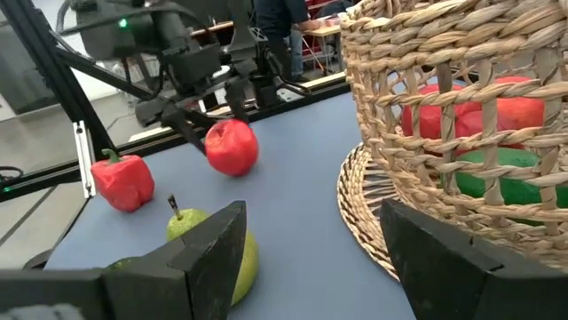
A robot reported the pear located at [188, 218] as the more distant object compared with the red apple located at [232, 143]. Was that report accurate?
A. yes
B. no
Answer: B.
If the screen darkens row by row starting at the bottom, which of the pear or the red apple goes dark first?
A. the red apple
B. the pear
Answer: B.
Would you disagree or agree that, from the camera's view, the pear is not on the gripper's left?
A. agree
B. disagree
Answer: B.
